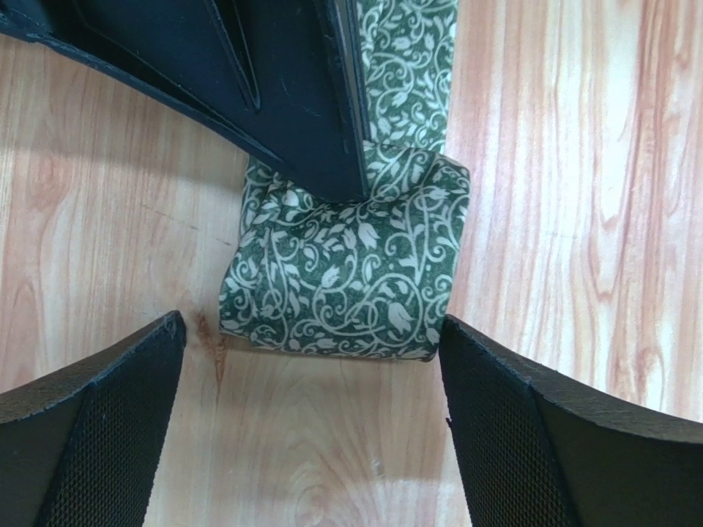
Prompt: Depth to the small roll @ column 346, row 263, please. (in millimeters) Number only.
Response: 125

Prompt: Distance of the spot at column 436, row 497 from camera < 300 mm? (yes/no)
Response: yes

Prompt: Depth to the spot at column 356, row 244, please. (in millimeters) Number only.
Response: 127

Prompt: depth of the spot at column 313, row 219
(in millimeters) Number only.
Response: 131

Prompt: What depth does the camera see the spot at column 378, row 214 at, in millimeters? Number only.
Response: 130

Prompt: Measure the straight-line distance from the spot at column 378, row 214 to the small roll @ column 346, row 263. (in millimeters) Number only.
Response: 17

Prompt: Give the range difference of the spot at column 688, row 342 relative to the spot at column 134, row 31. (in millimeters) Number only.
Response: 75

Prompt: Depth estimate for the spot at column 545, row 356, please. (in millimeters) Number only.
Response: 164

